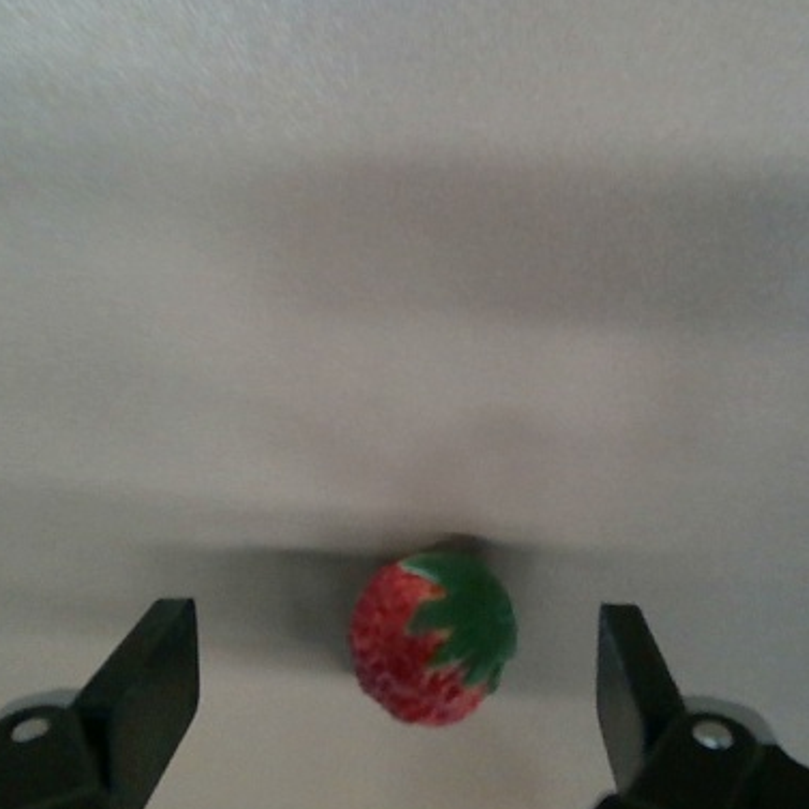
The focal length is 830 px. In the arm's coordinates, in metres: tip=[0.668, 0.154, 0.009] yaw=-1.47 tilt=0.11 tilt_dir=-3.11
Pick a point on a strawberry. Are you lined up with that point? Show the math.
Strawberry: pixel (432, 638)
Where the gripper would land: (403, 631)
Error right in the image ≈ 0.007 m
Error up in the image ≈ 0.007 m
Image right, in the arm's axes = (cos(yaw), sin(yaw)) = (cos(-1.47), sin(-1.47)) = (0.101, -0.995)
Image up, in the arm's axes = (-sin(yaw), cos(yaw)) = (0.995, 0.101)
Move = error right * image right + error up * image up = 0.007 * (0.101, -0.995) + 0.007 * (0.995, 0.101) = (0.008, -0.006) m
Goal = tip + move = (0.668, 0.154) + (0.008, -0.006) = (0.676, 0.148) m
Length of the move = sqrt(0.008^2 + (-0.006)^2) = 0.010 m
Lined up (within 0.02 m)? 0.010 < 0.02, so yes
